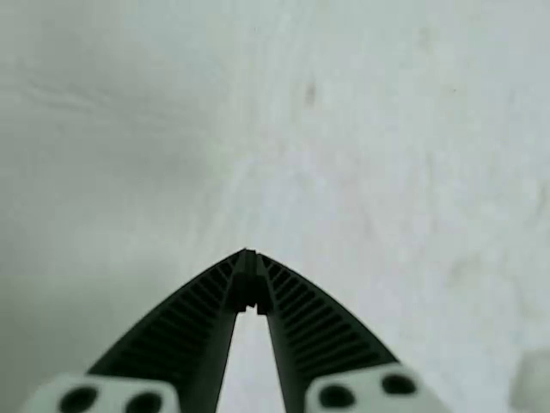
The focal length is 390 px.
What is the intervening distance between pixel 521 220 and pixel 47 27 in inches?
9.29

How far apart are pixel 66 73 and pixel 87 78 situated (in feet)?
0.033

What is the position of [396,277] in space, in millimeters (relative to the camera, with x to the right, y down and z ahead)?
(57, 33, 182)

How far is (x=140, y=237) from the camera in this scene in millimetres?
186

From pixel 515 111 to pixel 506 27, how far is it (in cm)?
3.8

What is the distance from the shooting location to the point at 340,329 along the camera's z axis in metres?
0.093

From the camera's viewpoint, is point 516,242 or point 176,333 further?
point 516,242

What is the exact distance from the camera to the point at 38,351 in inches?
7.53

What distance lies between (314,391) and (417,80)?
14.9 centimetres

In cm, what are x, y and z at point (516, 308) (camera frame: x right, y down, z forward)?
(11.2, 4.7, 18.0)

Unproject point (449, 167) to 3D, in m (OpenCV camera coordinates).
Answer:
(0.080, -0.018, 0.178)

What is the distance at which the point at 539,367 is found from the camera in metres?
0.181

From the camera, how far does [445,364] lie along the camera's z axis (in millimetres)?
183

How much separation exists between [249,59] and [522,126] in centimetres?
12.7

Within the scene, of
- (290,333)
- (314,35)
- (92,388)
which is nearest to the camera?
(92,388)

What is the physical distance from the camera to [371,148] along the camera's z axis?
0.179 metres

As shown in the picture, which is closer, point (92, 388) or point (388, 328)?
point (92, 388)

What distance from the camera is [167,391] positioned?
0.072 m

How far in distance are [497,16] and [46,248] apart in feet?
0.770

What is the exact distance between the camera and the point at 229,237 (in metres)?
0.184

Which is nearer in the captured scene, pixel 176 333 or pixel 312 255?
pixel 176 333

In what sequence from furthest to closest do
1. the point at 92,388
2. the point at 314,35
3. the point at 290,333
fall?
the point at 314,35 > the point at 290,333 > the point at 92,388

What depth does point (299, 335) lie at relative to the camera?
0.093 m
